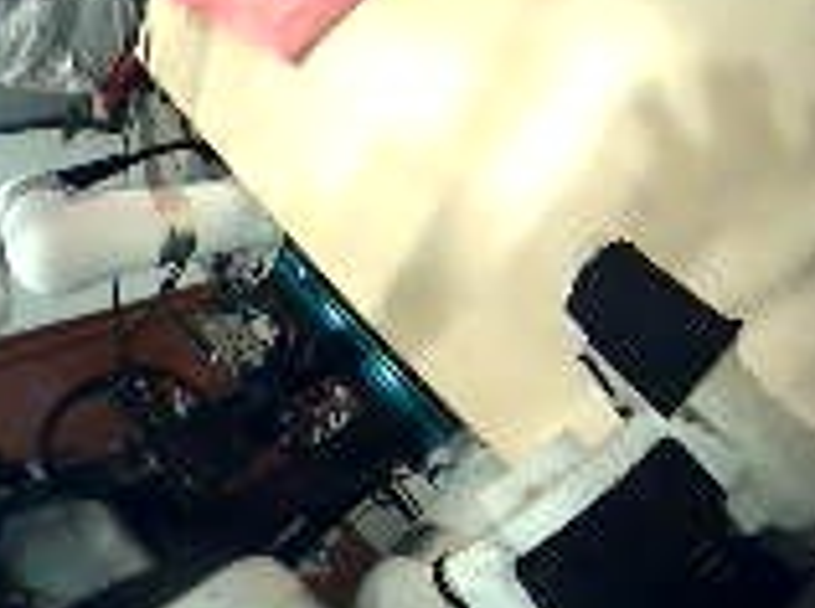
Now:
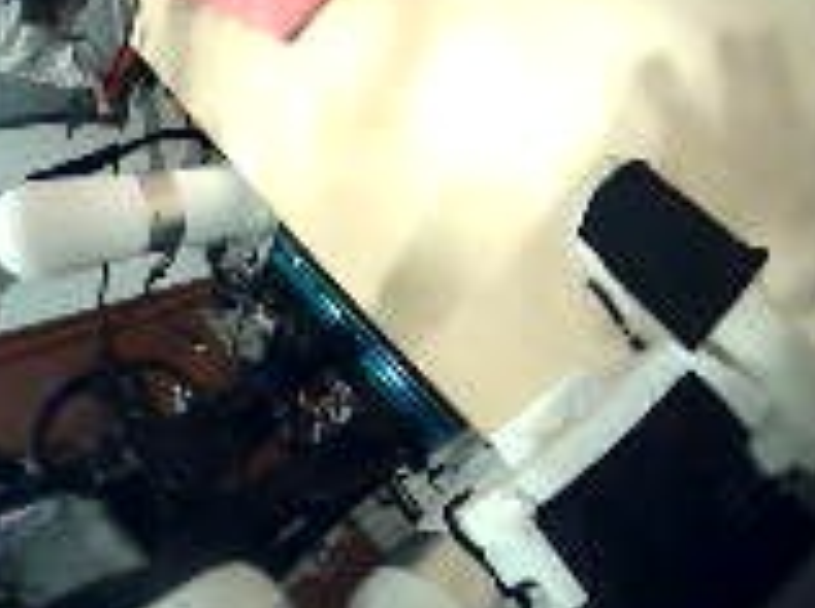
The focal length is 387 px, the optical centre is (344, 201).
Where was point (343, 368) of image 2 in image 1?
[343, 373]
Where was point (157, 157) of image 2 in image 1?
[156, 166]
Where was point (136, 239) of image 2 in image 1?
[150, 252]
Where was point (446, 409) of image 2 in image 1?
[443, 412]
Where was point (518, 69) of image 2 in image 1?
[515, 104]
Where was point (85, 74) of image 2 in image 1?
[83, 81]
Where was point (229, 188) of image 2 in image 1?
[236, 202]
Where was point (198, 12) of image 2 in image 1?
[206, 31]
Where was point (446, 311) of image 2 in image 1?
[444, 324]
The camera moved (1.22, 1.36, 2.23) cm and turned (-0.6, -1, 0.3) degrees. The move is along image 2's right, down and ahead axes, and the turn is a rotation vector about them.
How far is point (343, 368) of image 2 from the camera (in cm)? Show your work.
Same point in image 1: (343, 373)
Lens distortion: too large to triangulate
Depth ≈ 46.0 cm
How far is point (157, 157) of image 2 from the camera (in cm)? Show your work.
Same point in image 1: (156, 166)
Lens distortion: too large to triangulate
Depth ≈ 234.2 cm
